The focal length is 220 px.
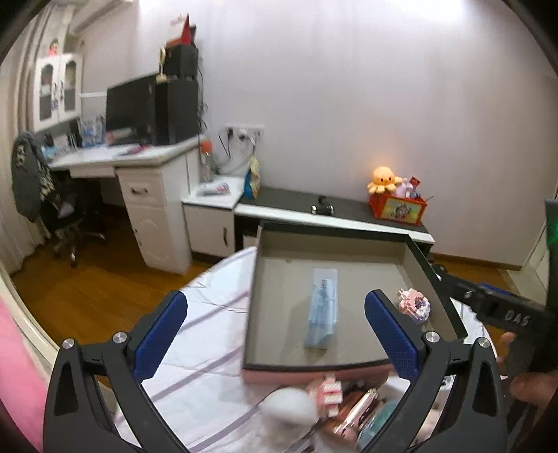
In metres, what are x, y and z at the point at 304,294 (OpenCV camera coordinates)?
(0.045, 0.094, 0.301)

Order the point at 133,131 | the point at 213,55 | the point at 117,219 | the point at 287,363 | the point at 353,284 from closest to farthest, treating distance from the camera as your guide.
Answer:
the point at 287,363, the point at 353,284, the point at 213,55, the point at 133,131, the point at 117,219

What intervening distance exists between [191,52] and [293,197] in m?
1.093

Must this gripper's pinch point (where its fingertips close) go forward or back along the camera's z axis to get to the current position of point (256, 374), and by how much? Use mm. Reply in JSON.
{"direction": "forward", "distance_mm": 42}

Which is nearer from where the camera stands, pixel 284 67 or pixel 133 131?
pixel 284 67

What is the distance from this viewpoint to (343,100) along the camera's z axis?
104.7cm

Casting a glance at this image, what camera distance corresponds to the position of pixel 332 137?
3.878 ft

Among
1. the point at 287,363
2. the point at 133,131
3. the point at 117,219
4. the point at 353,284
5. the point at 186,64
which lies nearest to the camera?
the point at 287,363

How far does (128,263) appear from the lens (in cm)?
123.0

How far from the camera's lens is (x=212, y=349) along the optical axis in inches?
8.59

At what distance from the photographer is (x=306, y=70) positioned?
0.979 meters

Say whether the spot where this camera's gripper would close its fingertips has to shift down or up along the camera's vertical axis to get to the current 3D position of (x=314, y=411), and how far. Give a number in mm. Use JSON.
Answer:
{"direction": "down", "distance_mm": 113}

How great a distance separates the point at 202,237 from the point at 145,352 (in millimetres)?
1232

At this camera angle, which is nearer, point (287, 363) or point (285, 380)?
point (285, 380)

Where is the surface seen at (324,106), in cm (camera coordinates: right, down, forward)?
(29.6, -71.8, 108.8)

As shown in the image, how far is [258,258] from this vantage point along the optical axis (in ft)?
0.991

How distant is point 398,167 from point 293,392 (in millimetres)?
1433

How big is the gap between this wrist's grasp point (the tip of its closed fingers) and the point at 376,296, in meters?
0.062

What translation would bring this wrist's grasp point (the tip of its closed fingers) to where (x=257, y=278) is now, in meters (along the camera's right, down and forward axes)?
(-0.023, 0.033, 0.162)

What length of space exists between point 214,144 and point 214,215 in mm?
506

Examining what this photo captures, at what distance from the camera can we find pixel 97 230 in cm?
134.4

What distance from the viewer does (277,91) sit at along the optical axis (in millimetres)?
1074

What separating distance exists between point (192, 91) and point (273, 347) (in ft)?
4.258

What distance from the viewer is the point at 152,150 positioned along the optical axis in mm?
925

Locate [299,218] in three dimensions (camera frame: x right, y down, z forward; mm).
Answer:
(128, -55, 1093)

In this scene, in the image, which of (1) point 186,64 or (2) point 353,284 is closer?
(2) point 353,284

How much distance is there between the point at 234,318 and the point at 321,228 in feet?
0.662
